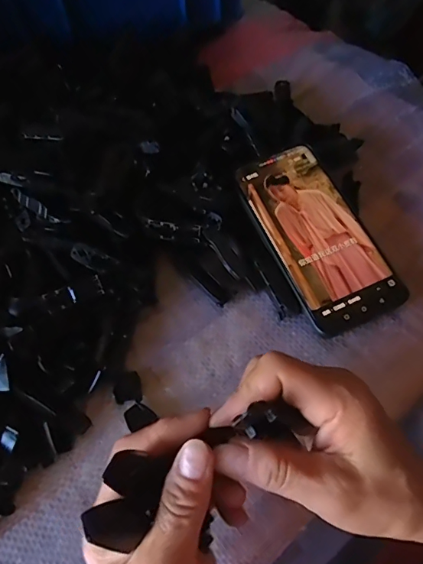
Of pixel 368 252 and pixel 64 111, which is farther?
pixel 64 111

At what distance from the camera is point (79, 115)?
39.6 centimetres

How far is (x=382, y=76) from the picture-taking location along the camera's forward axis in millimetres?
502

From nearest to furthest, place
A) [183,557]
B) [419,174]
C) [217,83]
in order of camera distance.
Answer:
[183,557]
[419,174]
[217,83]

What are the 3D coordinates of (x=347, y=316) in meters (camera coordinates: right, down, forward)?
(0.101, 0.026, 0.328)

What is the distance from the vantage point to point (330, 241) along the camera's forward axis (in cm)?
35.2

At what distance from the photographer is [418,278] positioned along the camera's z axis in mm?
354

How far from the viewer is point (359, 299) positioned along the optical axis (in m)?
0.333

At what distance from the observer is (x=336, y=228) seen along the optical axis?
355 mm

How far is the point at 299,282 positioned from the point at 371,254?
0.205ft

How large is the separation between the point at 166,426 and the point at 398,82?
0.476 m

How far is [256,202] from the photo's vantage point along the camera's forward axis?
1.199 ft

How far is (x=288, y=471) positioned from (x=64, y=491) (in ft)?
0.537

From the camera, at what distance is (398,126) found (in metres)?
0.450

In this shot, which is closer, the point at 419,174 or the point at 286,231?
the point at 286,231

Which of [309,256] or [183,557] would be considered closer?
[183,557]

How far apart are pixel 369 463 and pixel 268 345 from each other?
0.140 metres

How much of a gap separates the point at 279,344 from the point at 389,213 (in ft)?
0.528

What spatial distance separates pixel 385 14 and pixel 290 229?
89.3cm

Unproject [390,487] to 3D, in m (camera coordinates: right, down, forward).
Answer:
(0.080, 0.092, 0.198)

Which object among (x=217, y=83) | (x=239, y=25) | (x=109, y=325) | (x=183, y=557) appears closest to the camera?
(x=183, y=557)

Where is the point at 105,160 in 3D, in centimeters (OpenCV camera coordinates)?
(-8.6, -9.9, 36.1)

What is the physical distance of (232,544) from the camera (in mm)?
260
